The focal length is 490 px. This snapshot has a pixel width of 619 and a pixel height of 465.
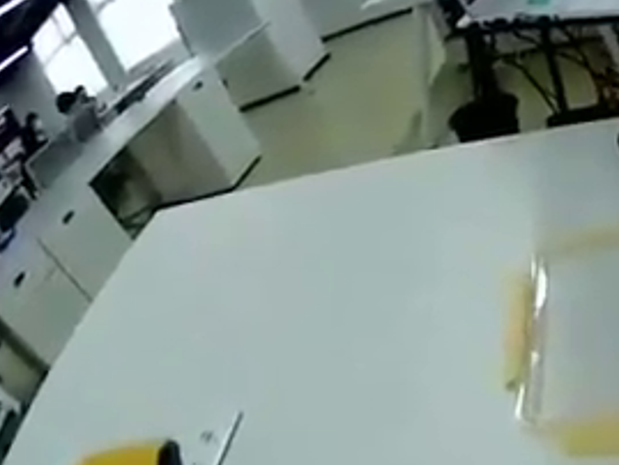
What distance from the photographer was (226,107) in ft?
10.30

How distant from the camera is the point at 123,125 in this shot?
122.81 inches

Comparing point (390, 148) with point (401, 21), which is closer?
point (390, 148)

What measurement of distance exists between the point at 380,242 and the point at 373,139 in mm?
2120

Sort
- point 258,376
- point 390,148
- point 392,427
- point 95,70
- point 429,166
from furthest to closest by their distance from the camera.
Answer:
point 95,70 → point 390,148 → point 429,166 → point 258,376 → point 392,427

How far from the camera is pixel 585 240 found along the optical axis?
0.42 metres

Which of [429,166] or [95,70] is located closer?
[429,166]

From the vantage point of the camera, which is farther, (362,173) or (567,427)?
(362,173)

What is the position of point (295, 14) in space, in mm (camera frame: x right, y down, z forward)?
(-229, -1982, 4212)

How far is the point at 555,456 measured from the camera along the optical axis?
29.3 cm

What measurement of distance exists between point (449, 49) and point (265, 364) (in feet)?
8.84

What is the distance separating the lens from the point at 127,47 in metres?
5.63

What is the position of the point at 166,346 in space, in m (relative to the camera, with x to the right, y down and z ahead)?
(-0.223, 0.166, 0.698)

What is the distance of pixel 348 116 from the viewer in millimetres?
3091

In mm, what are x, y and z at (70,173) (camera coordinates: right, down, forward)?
(-1660, -364, 2993)

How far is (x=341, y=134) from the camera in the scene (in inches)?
114.88

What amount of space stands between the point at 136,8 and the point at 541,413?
6079 mm

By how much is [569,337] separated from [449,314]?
0.13 meters

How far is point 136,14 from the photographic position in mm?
5243

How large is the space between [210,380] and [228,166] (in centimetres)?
261.3

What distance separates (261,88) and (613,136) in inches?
160.19

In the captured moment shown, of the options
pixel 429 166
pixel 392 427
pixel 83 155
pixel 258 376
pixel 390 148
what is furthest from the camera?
pixel 83 155

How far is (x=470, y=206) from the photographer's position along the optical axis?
56.2 centimetres
